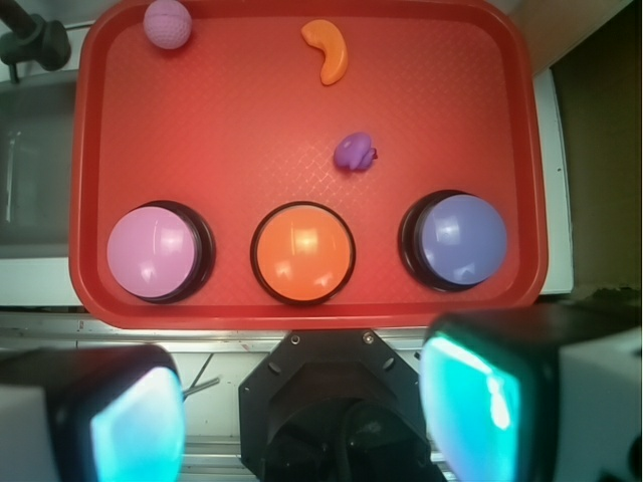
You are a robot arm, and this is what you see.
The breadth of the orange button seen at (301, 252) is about 0.081 m.
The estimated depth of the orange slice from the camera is 0.288 m.
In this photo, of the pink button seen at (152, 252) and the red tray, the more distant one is the red tray.
